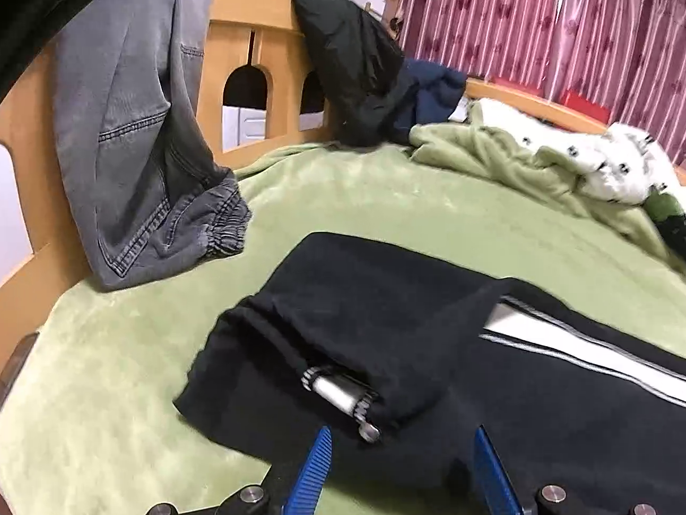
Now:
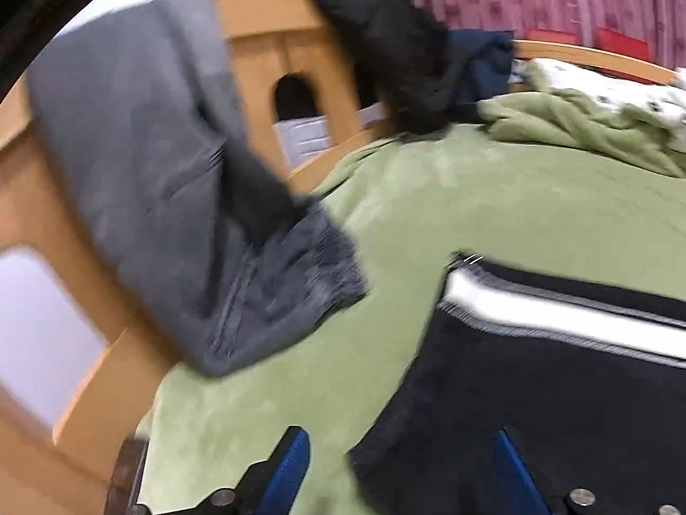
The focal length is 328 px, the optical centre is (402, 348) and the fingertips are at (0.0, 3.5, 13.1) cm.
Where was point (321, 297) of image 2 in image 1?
[203, 243]
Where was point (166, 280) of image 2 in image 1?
[95, 199]
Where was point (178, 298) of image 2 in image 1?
[97, 216]
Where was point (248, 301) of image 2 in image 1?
[151, 241]
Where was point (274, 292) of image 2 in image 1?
[174, 238]
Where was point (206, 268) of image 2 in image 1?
[126, 202]
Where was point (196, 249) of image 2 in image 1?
[124, 183]
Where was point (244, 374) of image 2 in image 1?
[128, 290]
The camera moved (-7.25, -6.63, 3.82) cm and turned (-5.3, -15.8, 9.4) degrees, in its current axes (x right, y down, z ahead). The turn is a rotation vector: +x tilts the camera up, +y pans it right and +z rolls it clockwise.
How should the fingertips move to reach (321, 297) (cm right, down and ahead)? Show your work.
In image 1: (203, 243)
Lens distortion: too large to triangulate
Depth ≈ 29.2 cm
Right of the camera ≈ -7.5 cm
Down from the camera ≈ -4.7 cm
From the fingertips = (right, down, depth) - fingertips = (-7.5, -4.7, 29.2) - (0.0, 3.5, 13.1) = (-7.5, -8.2, 16.1) cm
Between the fingers? no
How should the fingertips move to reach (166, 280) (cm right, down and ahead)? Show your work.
In image 1: (95, 199)
Lens distortion: too large to triangulate
Depth ≈ 23.9 cm
Right of the camera ≈ -21.7 cm
Down from the camera ≈ -6.3 cm
From the fingertips = (right, down, depth) - fingertips = (-21.7, -6.3, 23.9) - (0.0, 3.5, 13.1) = (-21.7, -9.8, 10.8) cm
Between the fingers? no
